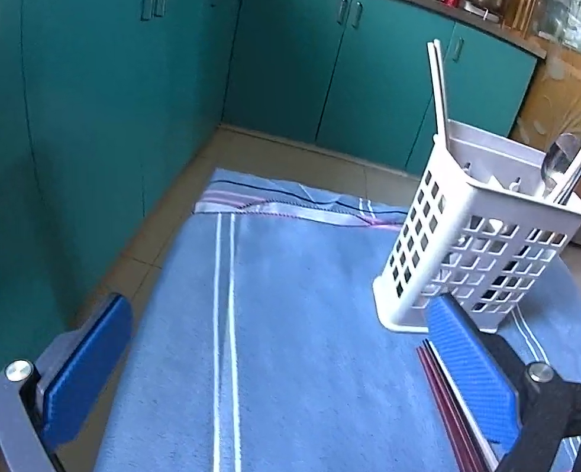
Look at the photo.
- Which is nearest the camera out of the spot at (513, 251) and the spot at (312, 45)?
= spot at (513, 251)
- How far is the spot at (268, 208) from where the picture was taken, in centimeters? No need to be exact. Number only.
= 39
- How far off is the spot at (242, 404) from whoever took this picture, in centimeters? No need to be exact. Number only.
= 23
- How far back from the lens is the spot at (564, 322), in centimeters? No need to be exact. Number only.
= 34
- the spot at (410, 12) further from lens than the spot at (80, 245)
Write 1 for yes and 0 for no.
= 1
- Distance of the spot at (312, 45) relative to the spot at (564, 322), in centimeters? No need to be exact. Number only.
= 126
